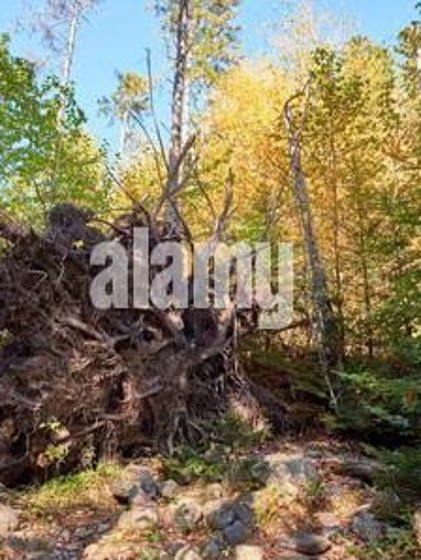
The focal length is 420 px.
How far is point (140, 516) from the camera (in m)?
3.457
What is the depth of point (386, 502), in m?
3.494
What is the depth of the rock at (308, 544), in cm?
306.2
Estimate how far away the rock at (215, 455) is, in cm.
491.6
